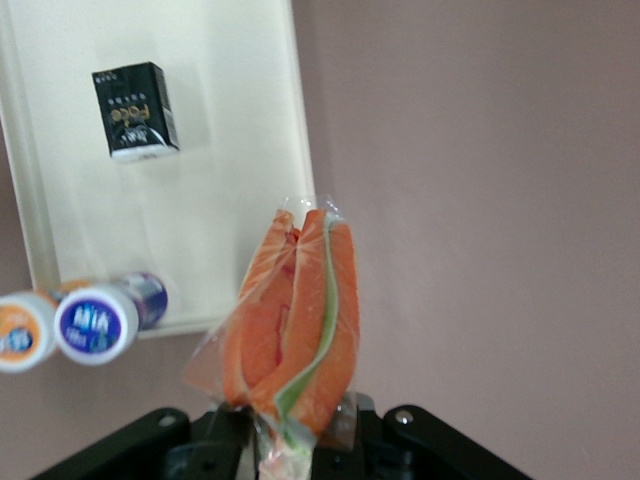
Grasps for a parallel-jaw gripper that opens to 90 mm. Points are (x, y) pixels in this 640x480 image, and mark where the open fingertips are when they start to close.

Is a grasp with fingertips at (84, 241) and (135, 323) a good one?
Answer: No

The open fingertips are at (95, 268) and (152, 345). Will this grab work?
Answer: Yes

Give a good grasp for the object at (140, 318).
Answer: [[87, 272], [135, 357]]

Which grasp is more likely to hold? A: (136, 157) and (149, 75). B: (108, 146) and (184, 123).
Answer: B

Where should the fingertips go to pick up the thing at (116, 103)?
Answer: [[92, 117], [189, 92]]

